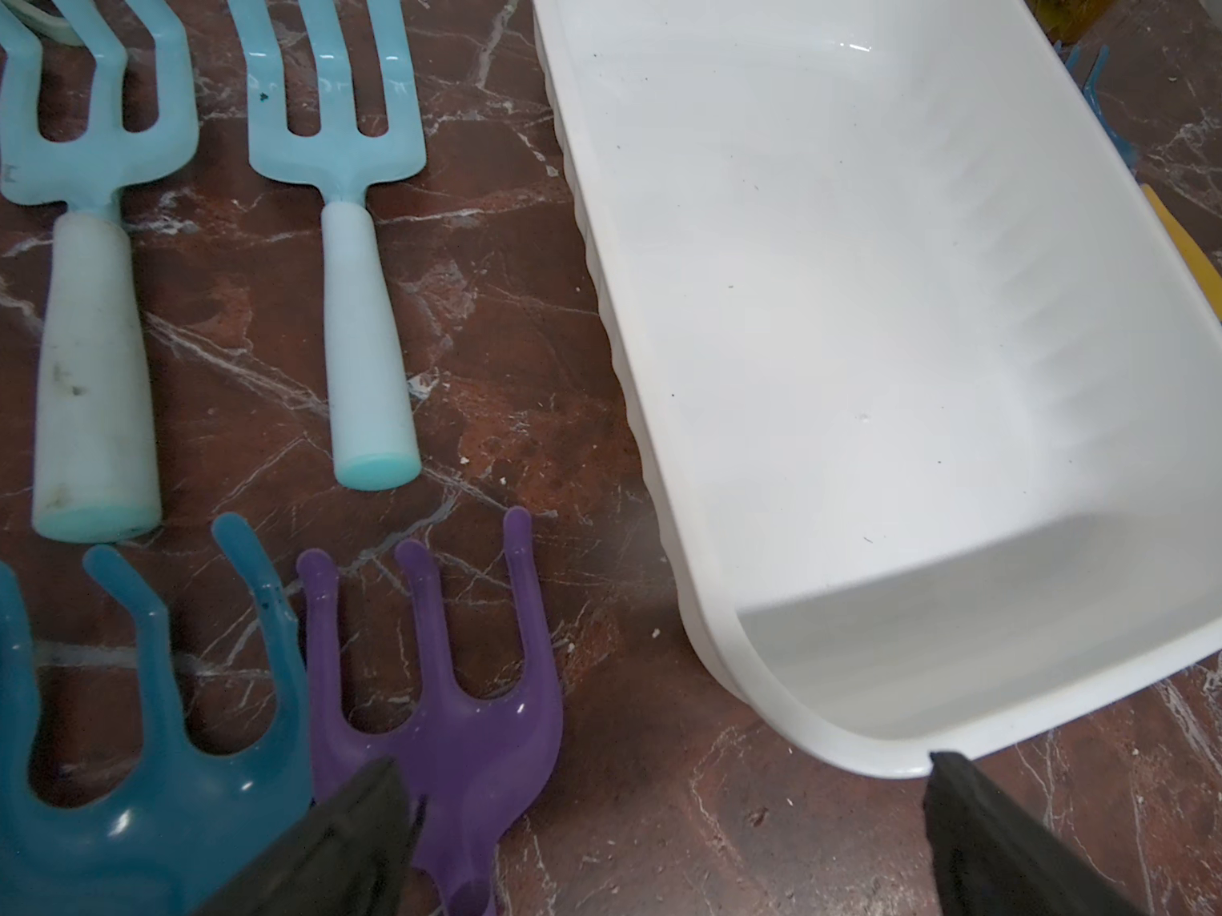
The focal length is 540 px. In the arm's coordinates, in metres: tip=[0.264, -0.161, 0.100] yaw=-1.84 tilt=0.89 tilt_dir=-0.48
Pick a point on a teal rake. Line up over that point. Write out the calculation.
Teal rake: at (125, 790)
Spot straight below the gripper: (595, 752)
Gap right in the image ≈ -0.125 m
Gap up in the image ≈ -0.006 m
Image right, in the arm's axes = (cos(yaw), sin(yaw)) = (cos(-1.84), sin(-1.84)) = (-0.266, -0.964)
Image up, in the arm's axes = (-sin(yaw), cos(yaw)) = (0.964, -0.266)
Move = gap right · image right + gap up · image up = -0.125 · (-0.266, -0.964) + (-0.006) · (0.964, -0.266) = (0.027, 0.122) m
Target = tip + move = (0.264, -0.161) + (0.027, 0.122) = (0.291, -0.039) m
Distance to move = √(0.027² + 0.122²) = 0.125 m
Lined up already (within 0.02 m)? 0.125 ≥ 0.02, so no
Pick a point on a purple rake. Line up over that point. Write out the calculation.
Purple rake: at (441, 750)
Spot straight below the gripper: (595, 752)
Gap right in the image ≈ -0.047 m
Gap up in the image ≈ 0.002 m
Image right, in the arm's axes = (cos(yaw), sin(yaw)) = (cos(-1.84), sin(-1.84)) = (-0.266, -0.964)
Image up, in the arm's axes = (-sin(yaw), cos(yaw)) = (0.964, -0.266)
Move = gap right · image right + gap up · image up = -0.047 · (-0.266, -0.964) + 0.002 · (0.964, -0.266) = (0.014, 0.045) m
Target = tip + move = (0.264, -0.161) + (0.014, 0.045) = (0.278, -0.116) m
Distance to move = √(0.014² + 0.045²) = 0.047 m
Lined up already (within 0.02 m)? 0.047 ≥ 0.02, so no
